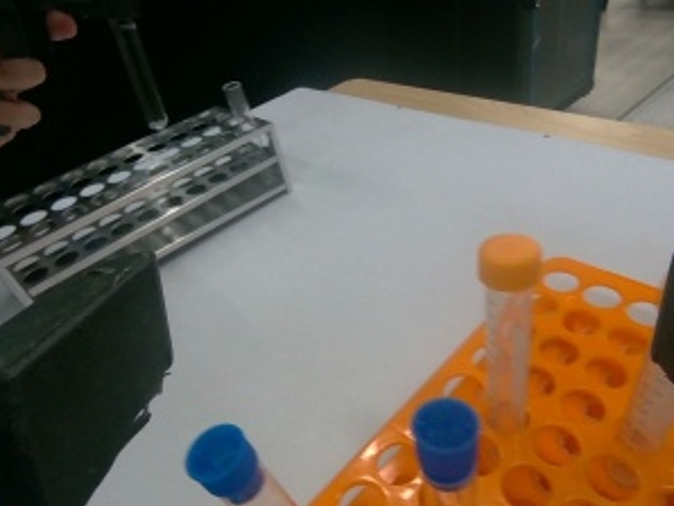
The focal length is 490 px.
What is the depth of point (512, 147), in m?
0.488
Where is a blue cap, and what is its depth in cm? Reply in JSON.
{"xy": [446, 421], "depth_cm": 11.9}
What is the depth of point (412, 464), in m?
0.200
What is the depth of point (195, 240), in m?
0.447
